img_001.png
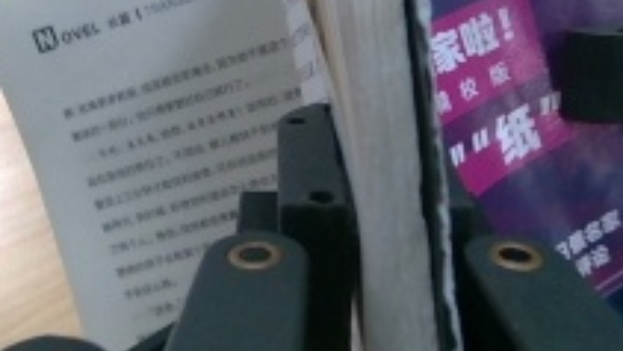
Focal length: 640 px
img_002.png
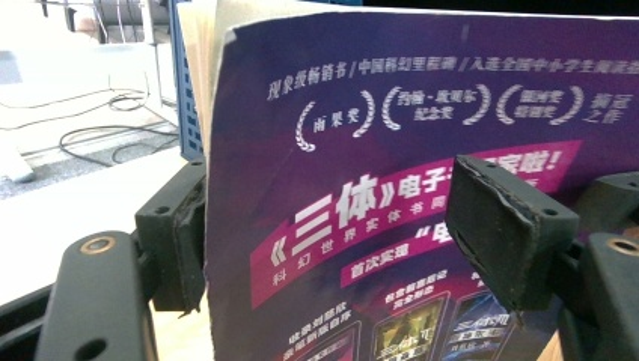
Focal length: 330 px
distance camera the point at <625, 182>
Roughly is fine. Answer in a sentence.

The z-distance from the camera to the point at <625, 182> is 0.12 meters.

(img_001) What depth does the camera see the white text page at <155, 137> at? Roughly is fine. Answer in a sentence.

The distance between the camera and the white text page at <155, 137> comes out to 0.17 meters.

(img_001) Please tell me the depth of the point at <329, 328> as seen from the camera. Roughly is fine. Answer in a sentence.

The point at <329, 328> sits 0.08 meters from the camera.

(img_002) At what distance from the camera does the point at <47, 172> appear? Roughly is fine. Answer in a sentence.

The distance between the lens and the point at <47, 172> is 1.30 meters.

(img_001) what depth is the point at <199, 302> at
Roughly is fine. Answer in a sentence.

In camera coordinates, the point at <199, 302> has a depth of 0.07 meters.

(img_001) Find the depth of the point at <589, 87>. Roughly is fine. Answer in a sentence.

The point at <589, 87> lies at roughly 0.15 meters from the camera.

